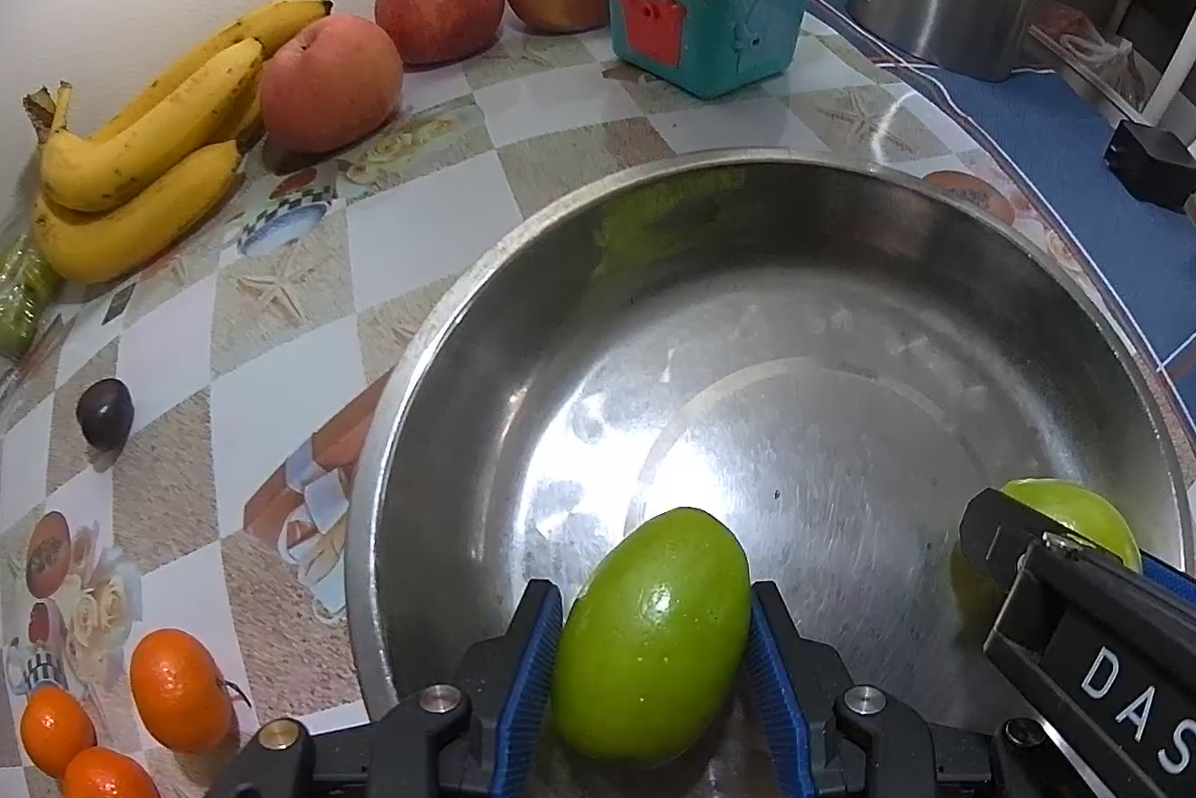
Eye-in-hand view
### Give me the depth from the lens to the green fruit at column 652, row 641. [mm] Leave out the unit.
94

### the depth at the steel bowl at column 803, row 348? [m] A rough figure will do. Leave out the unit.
0.17

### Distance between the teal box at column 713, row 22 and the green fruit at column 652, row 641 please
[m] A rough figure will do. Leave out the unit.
0.23

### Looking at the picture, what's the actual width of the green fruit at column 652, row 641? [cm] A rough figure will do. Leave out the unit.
3

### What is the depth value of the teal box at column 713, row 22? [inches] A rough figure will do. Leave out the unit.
7

